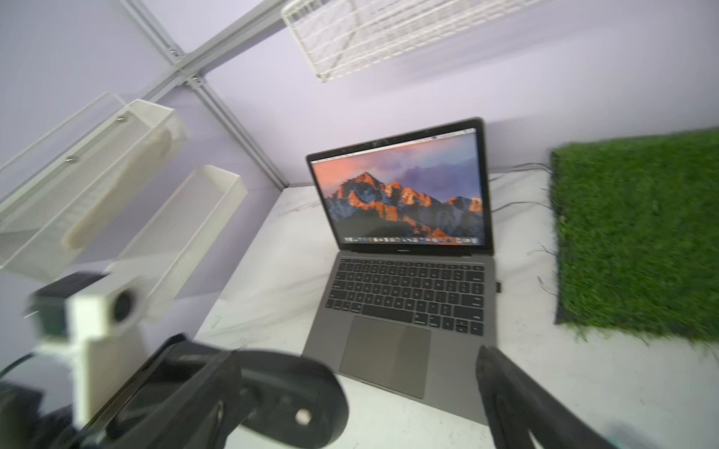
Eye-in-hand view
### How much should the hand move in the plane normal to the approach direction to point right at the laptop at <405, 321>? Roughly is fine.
right by 3 inches / down by 9 inches

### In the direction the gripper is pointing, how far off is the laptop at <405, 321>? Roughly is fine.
9 inches

